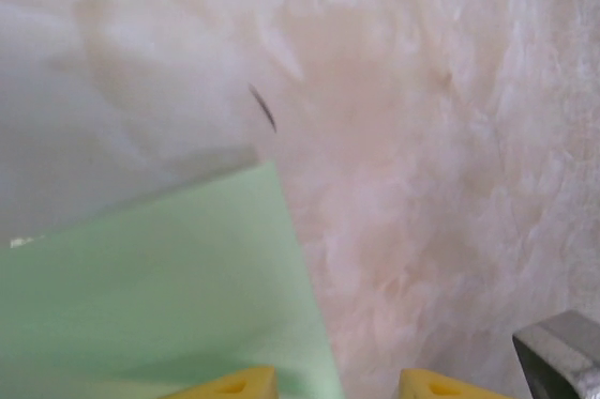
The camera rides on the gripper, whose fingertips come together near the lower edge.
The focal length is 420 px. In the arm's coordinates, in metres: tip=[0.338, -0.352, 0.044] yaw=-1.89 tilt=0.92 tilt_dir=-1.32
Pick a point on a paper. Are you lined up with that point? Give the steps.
Paper: pixel (161, 285)
Going straight down, the gripper lands at: (300, 374)
Gap right in the image ≈ -0.036 m
Gap up in the image ≈ 0.026 m
Image right, in the arm's axes = (cos(yaw), sin(yaw)) = (cos(-1.89), sin(-1.89)) = (-0.314, -0.949)
Image up, in the arm's axes = (-sin(yaw), cos(yaw)) = (0.949, -0.314)
Move = gap right · image right + gap up · image up = -0.036 · (-0.314, -0.949) + 0.026 · (0.949, -0.314) = (0.036, 0.026) m
Target = tip + move = (0.338, -0.352) + (0.036, 0.026) = (0.374, -0.326) m
Distance to move = √(0.036² + 0.026²) = 0.044 m
Lined up (within 0.02 m)? 0.044 ≥ 0.02, so no
